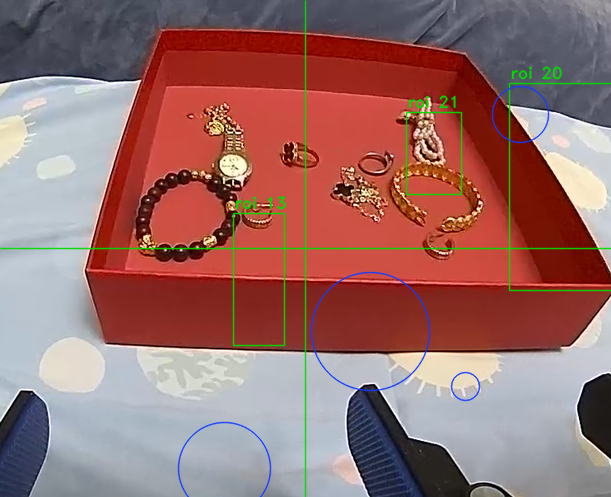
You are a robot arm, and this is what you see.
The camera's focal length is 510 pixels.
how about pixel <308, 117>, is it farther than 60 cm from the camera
nope

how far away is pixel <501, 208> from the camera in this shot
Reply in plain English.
It's roughly 31.9 cm from the lens.

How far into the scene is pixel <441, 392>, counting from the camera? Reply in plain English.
I'd estimate 22.0 cm.

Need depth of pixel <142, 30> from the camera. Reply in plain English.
Its depth is about 70.8 cm.

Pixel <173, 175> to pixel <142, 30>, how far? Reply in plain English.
Roughly 54.1 cm in a straight line.

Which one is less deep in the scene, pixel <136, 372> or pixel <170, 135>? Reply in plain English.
Pixel <136, 372> is nearer.

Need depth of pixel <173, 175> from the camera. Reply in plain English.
Its depth is about 28.7 cm.

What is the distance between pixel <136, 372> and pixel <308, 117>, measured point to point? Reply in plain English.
Around 22.7 cm, point to point.

